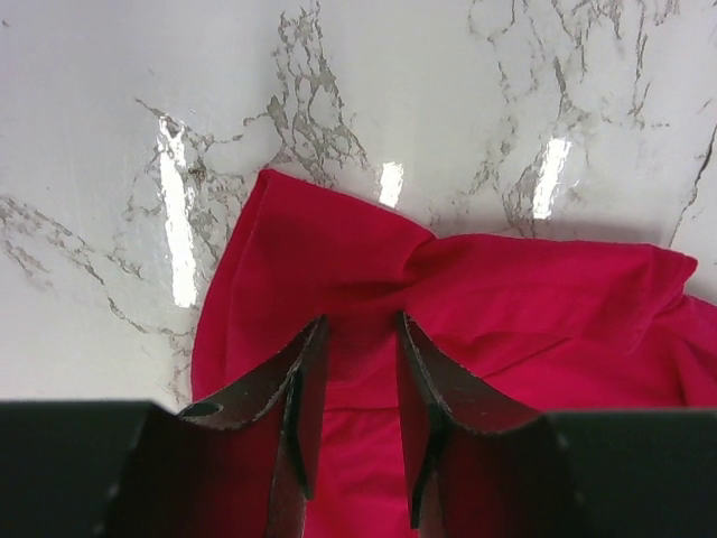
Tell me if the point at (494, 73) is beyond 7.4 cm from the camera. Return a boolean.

True

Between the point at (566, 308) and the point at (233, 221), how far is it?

12.8 cm

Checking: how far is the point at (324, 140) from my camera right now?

13.7 cm

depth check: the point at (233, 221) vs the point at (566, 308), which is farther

The point at (566, 308)

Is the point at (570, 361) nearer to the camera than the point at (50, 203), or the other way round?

The point at (50, 203)

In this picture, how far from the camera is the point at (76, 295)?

14.3 cm

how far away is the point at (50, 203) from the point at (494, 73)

14.1 cm

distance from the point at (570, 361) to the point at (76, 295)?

18.9 cm

